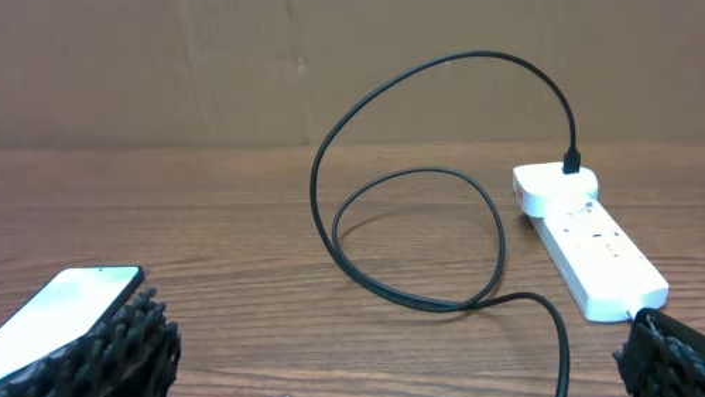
Prompt: how far is the socket near [589, 242] in front of gripper along the direction its pointing
Measure in cm.
Response: ~24.2 cm

Prompt: What is the lateral distance, with direction, from the gripper tips to the socket near [589, 242] (cm)?
Response: right by 14.7 cm

